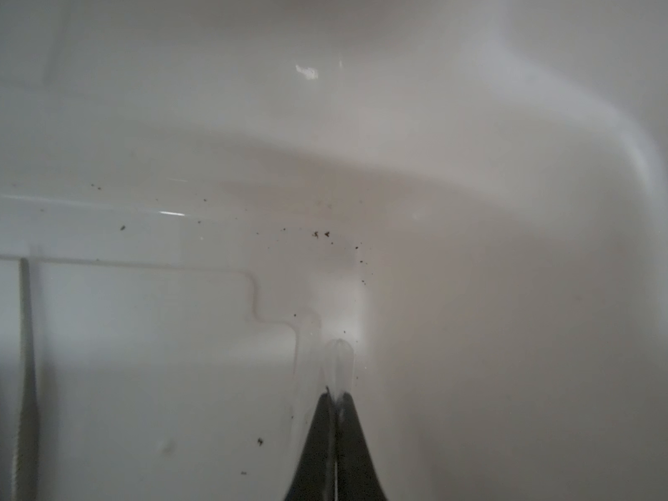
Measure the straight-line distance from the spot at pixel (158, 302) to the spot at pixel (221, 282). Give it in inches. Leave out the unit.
0.9
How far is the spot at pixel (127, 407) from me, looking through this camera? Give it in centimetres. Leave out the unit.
11.0
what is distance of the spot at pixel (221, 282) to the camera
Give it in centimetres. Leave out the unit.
11.9
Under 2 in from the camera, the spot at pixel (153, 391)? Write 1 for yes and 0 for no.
0
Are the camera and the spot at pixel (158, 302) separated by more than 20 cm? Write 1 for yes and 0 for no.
0
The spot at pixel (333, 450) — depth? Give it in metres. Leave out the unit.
0.069
